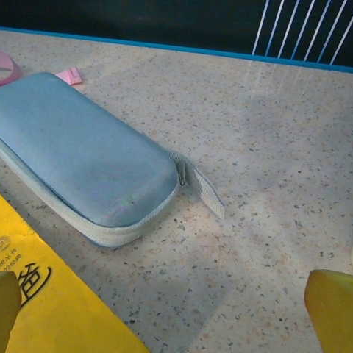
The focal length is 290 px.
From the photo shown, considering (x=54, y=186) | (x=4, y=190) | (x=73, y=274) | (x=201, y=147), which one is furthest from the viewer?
(x=201, y=147)

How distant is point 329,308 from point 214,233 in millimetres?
116

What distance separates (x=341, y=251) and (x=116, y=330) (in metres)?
0.15

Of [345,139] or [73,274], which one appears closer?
[73,274]

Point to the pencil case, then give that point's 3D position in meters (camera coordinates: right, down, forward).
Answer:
(75, 155), at (-0.066, -0.014, 0.185)

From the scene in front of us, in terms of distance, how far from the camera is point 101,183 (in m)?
0.17

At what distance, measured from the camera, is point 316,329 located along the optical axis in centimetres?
9.1

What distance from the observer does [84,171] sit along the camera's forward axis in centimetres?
17.8

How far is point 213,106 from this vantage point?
30.8cm

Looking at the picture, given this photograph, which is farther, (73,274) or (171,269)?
(171,269)

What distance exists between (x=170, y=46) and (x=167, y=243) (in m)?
0.32

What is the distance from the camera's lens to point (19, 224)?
168 millimetres

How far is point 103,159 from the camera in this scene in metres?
0.18

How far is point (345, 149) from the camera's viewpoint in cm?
27.5

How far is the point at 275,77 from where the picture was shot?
36.5cm

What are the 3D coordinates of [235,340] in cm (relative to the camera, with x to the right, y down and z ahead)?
(3.1, 8.8, 15.3)

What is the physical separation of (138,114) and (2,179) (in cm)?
13.8

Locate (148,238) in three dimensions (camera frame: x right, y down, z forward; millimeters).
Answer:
(-19, 41, 191)
